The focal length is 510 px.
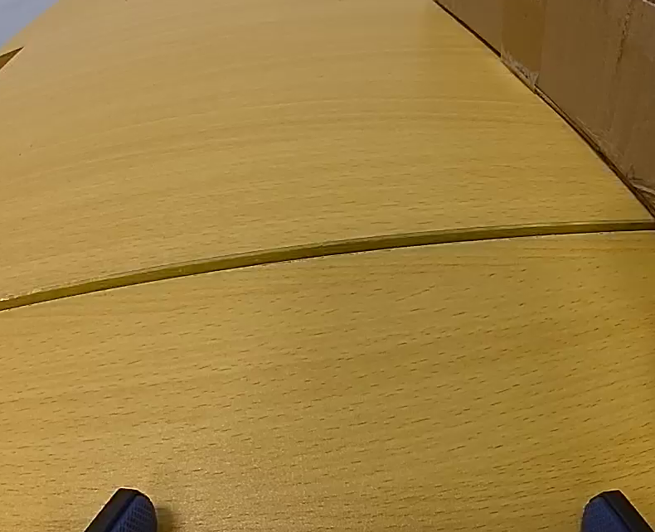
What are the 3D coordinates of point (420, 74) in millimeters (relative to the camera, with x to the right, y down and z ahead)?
(52, -112, 281)

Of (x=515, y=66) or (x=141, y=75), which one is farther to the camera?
(x=141, y=75)

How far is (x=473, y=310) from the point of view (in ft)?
0.52

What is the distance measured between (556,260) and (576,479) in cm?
8.3

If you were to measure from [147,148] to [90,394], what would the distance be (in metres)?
0.14

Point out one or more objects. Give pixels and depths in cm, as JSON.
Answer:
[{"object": "cardboard box", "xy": [626, 40], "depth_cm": 16.9}, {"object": "wooden table", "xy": [254, 172], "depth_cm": 21.8}]

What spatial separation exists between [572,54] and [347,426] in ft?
0.66

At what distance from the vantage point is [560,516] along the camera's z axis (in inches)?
4.32

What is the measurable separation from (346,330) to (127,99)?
0.732ft

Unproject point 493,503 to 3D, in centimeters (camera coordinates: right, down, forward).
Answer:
(4.2, 5.9, 11.5)

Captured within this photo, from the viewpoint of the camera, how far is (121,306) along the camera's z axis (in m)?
0.17

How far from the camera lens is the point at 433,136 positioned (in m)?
0.23

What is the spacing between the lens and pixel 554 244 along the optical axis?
7.02 inches

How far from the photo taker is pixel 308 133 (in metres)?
0.24

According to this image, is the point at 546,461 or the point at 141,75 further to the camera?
the point at 141,75

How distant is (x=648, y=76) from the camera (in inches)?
6.43

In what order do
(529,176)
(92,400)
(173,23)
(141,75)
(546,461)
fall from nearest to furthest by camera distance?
(546,461)
(92,400)
(529,176)
(141,75)
(173,23)

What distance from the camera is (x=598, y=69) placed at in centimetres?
19.5
